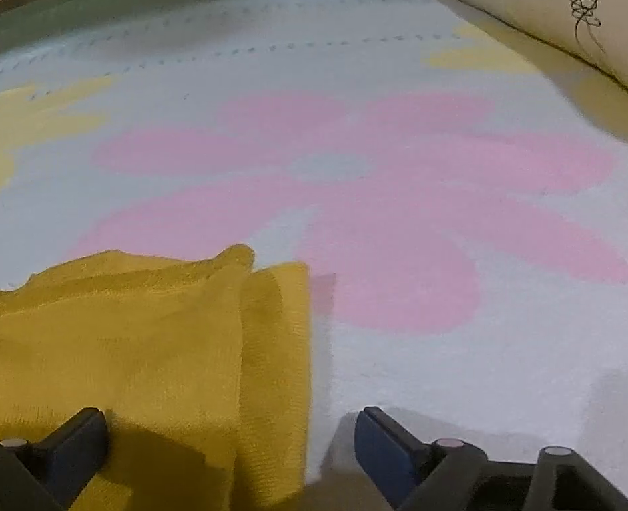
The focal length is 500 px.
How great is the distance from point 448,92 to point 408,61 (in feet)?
0.187

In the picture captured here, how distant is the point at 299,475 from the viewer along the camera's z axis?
0.126 m

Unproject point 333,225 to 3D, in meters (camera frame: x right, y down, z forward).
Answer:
(0.009, -0.013, 0.223)

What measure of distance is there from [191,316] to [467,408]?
94 millimetres

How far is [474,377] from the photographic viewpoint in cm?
16.0

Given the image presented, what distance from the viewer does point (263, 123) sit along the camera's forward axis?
0.298 meters

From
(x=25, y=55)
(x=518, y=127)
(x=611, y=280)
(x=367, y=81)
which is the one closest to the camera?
(x=611, y=280)

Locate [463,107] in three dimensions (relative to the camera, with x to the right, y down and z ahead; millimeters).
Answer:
(96, -94, 296)

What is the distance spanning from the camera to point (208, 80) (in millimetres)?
358

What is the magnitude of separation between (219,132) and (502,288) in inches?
7.56

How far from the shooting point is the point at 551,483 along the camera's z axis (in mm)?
76

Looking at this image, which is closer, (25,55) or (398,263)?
(398,263)

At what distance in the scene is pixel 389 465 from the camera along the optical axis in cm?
10.7

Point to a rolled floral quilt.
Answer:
(615,13)

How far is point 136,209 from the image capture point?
24.8 centimetres

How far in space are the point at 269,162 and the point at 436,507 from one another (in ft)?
0.718

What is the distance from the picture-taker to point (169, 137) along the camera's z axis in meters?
0.300

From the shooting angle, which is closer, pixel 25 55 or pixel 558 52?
pixel 558 52
